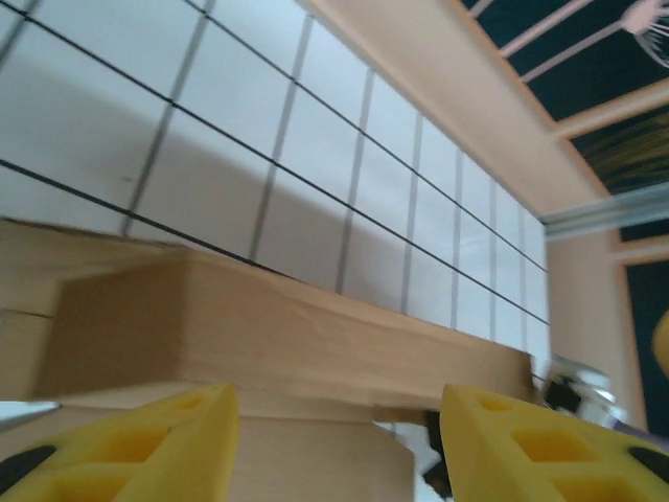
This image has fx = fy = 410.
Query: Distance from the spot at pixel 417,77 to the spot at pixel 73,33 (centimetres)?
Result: 41.5 centimetres
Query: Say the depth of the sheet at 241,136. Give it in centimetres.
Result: 36.4 centimetres
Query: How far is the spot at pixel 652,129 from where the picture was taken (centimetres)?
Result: 59.3 centimetres
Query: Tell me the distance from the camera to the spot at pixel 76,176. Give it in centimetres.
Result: 27.0 centimetres
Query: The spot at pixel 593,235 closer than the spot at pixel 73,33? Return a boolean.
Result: false
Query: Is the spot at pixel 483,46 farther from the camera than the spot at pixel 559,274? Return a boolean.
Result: false
